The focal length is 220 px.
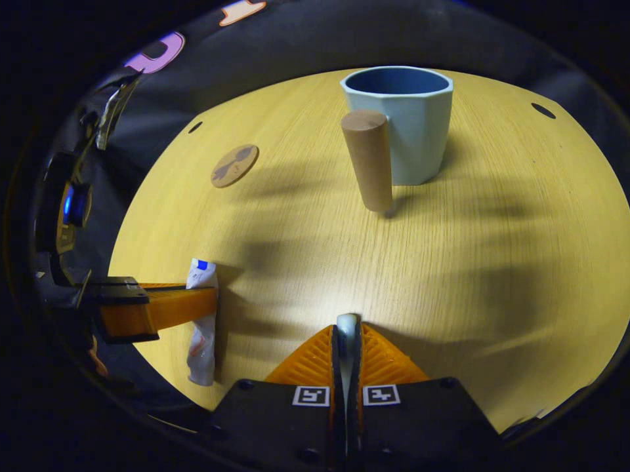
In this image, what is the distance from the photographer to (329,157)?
0.680ft

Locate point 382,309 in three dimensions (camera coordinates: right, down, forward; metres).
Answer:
(0.045, 0.058, 0.132)

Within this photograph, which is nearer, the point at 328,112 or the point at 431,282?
the point at 431,282

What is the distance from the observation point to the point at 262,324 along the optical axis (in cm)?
16.1

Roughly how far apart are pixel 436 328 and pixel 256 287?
149 mm

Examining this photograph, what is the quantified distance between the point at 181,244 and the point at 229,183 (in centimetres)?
11.4

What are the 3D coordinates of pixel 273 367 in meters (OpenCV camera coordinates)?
(-0.039, 0.123, 0.142)

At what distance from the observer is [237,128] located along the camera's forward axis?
326 mm

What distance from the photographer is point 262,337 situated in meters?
0.156

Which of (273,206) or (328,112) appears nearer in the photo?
(273,206)

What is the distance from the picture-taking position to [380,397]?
5.0 cm

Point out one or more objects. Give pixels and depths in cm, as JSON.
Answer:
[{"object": "cup", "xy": [400, 121], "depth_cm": 9.8}, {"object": "toothbrush", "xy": [347, 326], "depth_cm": 12.4}, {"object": "coaster", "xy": [234, 166], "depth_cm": 26.1}]

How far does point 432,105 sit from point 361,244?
0.397ft

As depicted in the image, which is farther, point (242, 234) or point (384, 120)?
point (242, 234)

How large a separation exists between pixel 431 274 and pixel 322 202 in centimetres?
11.4

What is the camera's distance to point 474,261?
117mm

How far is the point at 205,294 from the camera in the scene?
16.7cm

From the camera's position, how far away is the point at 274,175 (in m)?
0.226
